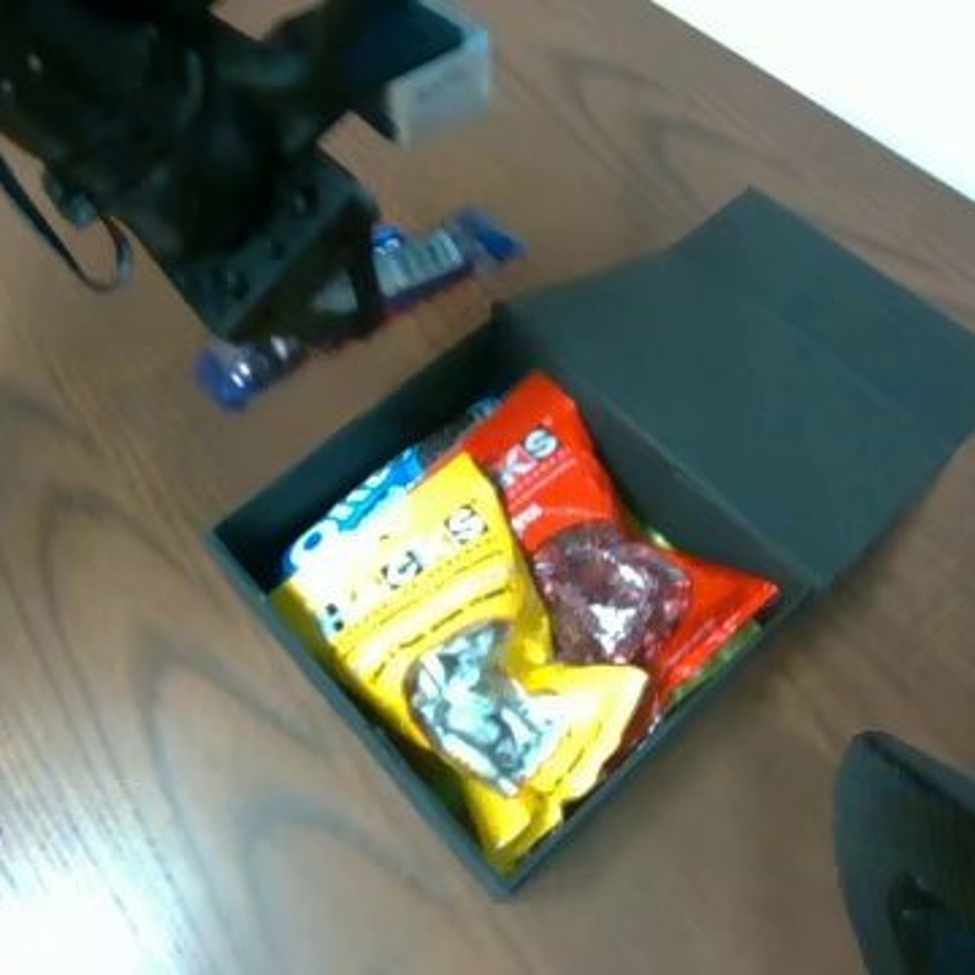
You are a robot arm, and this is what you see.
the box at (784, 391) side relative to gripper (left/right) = Right.
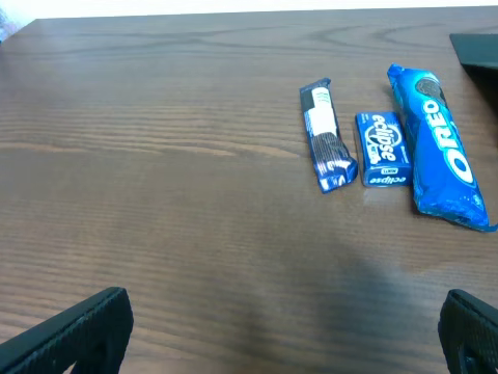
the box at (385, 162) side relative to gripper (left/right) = Right.
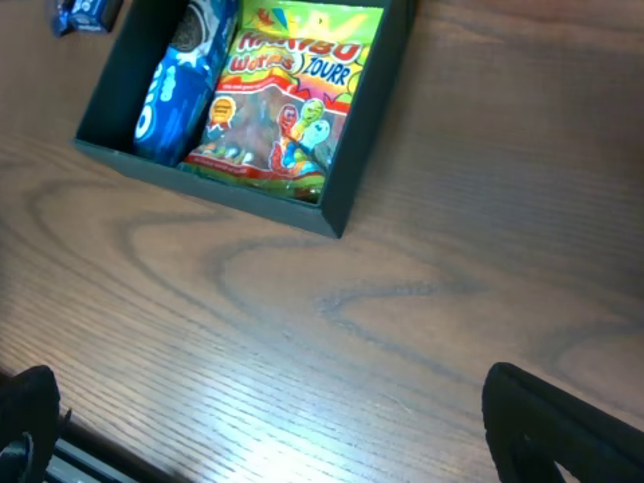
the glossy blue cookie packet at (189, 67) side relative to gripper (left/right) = Left.
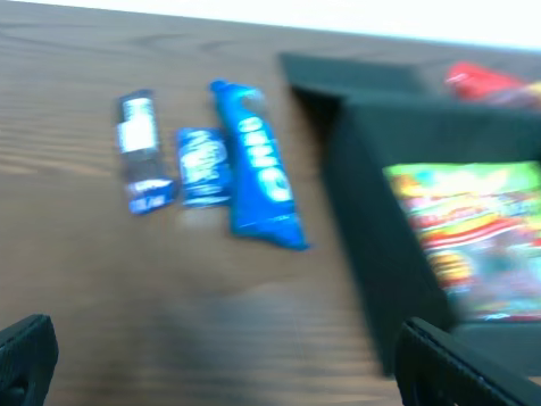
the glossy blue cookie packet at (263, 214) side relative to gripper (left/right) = Right.
